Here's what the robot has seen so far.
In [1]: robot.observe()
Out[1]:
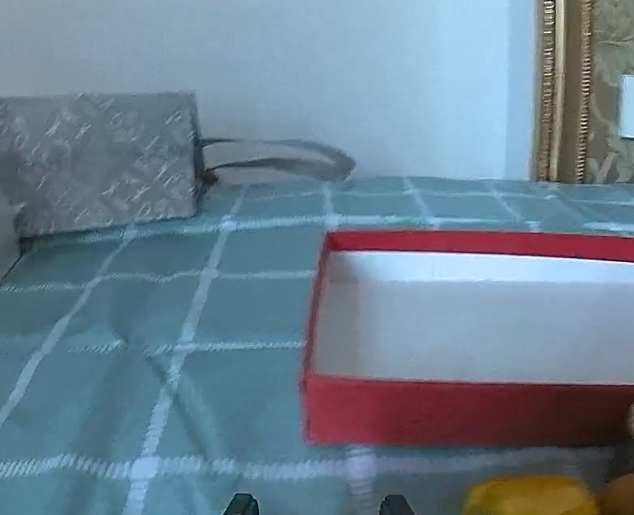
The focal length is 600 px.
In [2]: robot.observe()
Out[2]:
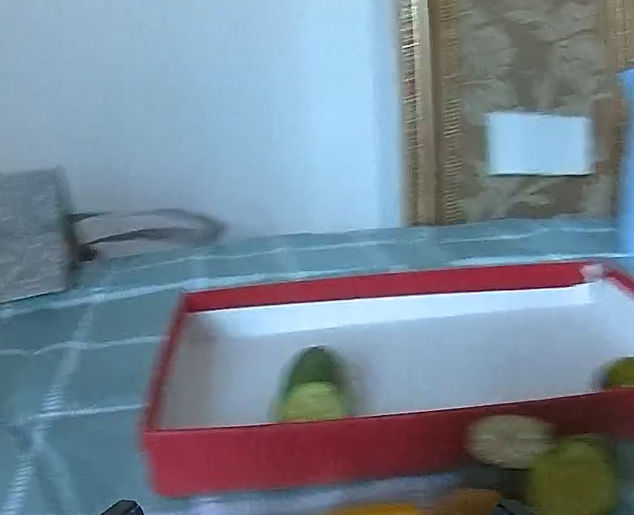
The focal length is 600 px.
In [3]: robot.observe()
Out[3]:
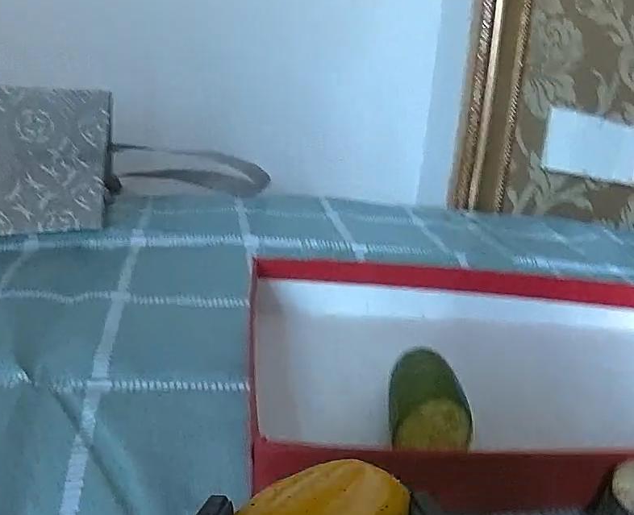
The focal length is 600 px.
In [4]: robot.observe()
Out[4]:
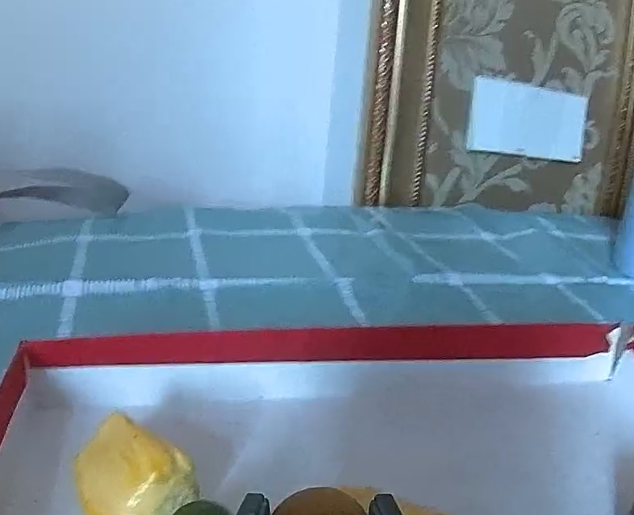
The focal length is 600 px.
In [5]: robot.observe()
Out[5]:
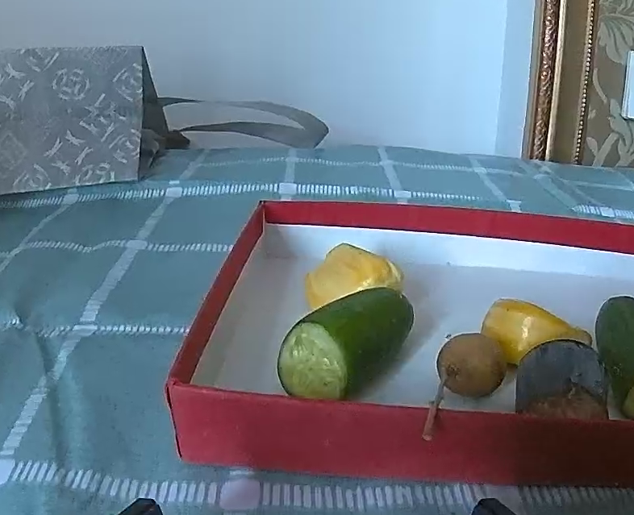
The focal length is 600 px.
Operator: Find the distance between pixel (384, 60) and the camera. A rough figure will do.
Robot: 75 cm
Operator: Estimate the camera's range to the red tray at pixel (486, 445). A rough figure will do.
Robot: 18 cm
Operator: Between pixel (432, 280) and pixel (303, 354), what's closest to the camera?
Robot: pixel (303, 354)
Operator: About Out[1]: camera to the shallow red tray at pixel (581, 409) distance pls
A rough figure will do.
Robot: 22 cm
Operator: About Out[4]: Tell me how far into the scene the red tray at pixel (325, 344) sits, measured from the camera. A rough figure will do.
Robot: 28 cm
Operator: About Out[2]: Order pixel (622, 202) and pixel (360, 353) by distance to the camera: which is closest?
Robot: pixel (360, 353)
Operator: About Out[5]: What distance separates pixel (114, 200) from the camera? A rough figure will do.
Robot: 47 cm
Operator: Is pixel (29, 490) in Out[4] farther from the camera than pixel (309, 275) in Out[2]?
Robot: no
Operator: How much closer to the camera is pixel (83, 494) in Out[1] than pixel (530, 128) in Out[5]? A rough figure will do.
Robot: 48 cm
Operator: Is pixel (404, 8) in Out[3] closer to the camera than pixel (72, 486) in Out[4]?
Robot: no
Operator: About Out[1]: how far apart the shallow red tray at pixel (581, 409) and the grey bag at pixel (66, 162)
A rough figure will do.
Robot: 47 cm
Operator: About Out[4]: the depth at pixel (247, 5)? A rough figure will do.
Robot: 64 cm
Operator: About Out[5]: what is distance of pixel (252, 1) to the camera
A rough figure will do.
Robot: 72 cm
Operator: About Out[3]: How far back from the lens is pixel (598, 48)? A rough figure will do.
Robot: 75 cm
